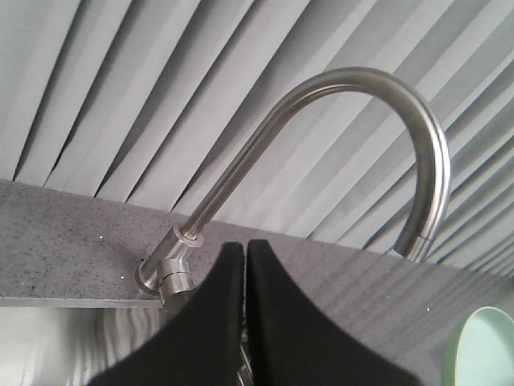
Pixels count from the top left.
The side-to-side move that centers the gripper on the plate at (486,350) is 27.1 centimeters right.
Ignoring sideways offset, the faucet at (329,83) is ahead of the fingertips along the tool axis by 27.7 centimeters.
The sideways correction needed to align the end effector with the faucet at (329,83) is 8.2 centimeters right.
